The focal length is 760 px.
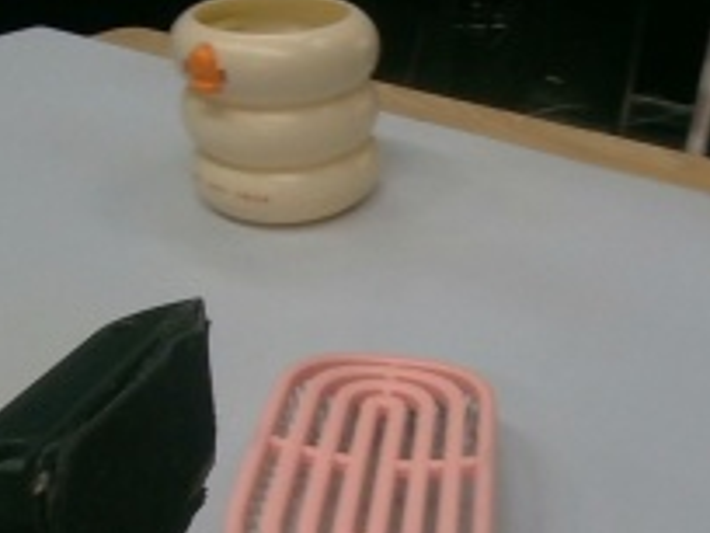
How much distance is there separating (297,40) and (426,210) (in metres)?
0.12

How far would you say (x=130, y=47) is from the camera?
73.8cm

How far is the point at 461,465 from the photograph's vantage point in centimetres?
21.6

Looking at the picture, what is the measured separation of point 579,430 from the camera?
0.891ft

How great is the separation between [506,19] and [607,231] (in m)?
1.79

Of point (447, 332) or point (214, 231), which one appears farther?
point (214, 231)

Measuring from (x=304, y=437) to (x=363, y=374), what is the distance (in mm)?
38

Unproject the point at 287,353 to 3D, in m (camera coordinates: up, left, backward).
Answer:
(-0.036, 0.027, -0.319)

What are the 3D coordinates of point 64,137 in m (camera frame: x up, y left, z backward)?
(0.082, 0.184, -0.515)

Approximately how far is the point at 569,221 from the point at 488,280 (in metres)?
0.08

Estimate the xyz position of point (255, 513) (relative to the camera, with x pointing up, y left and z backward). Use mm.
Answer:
(-73, 29, -225)

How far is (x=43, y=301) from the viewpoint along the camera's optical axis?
14.10 inches

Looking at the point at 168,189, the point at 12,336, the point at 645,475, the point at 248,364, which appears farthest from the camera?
the point at 168,189

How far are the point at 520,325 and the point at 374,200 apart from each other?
0.445ft

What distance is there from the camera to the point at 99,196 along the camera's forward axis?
44.2 cm

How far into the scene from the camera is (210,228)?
1.340ft

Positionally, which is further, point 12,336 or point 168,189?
point 168,189

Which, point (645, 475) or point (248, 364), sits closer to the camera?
point (645, 475)

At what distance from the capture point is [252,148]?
37.7cm

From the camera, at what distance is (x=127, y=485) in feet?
0.24

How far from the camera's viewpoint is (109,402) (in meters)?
0.07

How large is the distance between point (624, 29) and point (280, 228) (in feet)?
5.05

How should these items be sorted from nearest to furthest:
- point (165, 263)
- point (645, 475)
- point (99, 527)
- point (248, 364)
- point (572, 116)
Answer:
point (99, 527) → point (645, 475) → point (248, 364) → point (165, 263) → point (572, 116)
